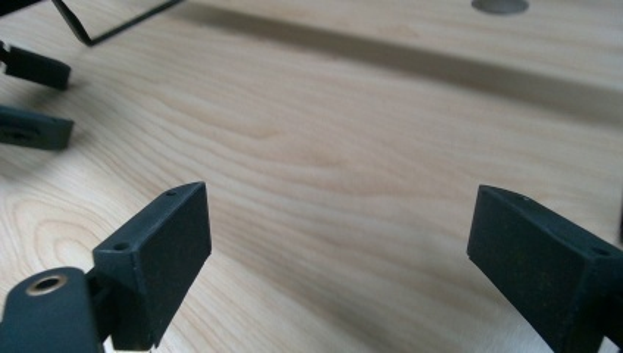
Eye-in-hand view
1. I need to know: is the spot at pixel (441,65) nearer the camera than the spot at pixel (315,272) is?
No.
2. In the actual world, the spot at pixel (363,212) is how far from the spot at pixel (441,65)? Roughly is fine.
About 5 in.
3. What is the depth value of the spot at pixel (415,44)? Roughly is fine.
Roughly 10 in from the viewpoint.
